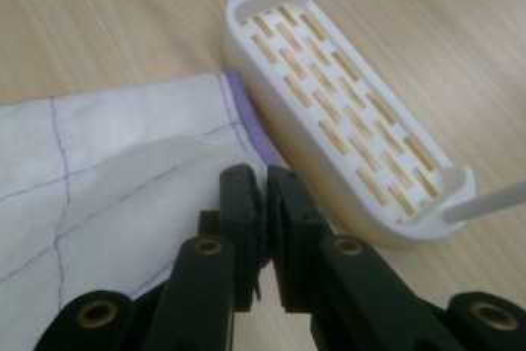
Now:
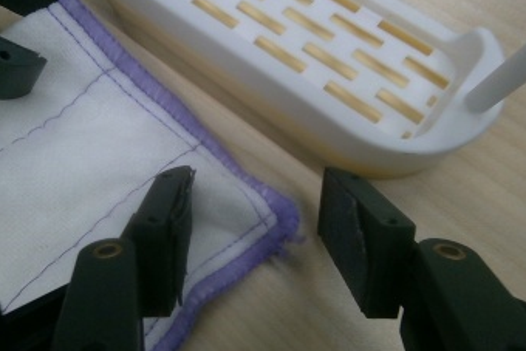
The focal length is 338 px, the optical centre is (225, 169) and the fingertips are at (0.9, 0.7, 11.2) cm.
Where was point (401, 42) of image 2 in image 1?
[415, 156]
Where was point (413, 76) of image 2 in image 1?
[416, 182]
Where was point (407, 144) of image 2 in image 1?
[399, 228]
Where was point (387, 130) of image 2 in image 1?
[389, 214]
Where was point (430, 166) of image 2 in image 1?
[409, 247]
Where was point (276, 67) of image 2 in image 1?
[329, 146]
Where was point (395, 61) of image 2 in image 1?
[407, 168]
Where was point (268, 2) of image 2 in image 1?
[335, 97]
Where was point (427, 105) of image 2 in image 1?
[419, 205]
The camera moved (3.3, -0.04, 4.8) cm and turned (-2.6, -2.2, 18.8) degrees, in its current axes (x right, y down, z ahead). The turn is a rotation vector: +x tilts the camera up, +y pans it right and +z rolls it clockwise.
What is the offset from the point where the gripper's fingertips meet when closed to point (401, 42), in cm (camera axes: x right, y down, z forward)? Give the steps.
Match in image 1: (415, 156)
Lens distortion: small
Corrected for the turn = (415, 156) rotated by (2.6, 2.2, -18.8) degrees = (416, 76)
Parallax in y = 76 - 42 = 34 px
Pixels from centre = 76 - 169 = -93 px
Depth = (focal length × move down - pixels from centre × move ahead) / parallax = (338 × (-0.04) - (-93) × 4.8) / 34 = (-13.52 - (-446.4)) / 34 = 432.88 / 34 = 12.7 cm
Right of the camera = (x - centre x) × depth / focal length = (401 - 225) × 12.7 / 338 = 6.6 cm
Down from the camera = (y - centre y) × depth / focal length = (42 - 169) × 12.7 / 338 = -4.8 cm
From the fingertips = (right, down, depth) - fingertips = (6.6, -4.8, 12.7) - (0.9, 0.7, 11.2) = (5.7, -5.5, 1.5) cm
Would the fingertips close on that exact spot? no
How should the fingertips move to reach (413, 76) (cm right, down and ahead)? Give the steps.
Match in image 1: (416, 182)
Lens distortion: small
Corrected for the turn = (416, 182) rotated by (2.6, 2.2, -18.8) degrees = (425, 101)
Parallax in y = 101 - 76 = 25 px
Pixels from centre = 101 - 169 = -68 px
Depth = (focal length × move down - pixels from centre × move ahead) / parallax = (338 × (-0.04) - (-68) × 4.8) / 25 = (-13.52 - (-326.4)) / 25 = 312.88 / 25 = 12.5 cm
Right of the camera ≈ 7.1 cm
Down from the camera ≈ -3.5 cm
From the fingertips = (right, down, depth) - fingertips = (7.1, -3.5, 12.5) - (0.9, 0.7, 11.2) = (6.2, -4.2, 1.3) cm
Would the fingertips close on that exact spot? no
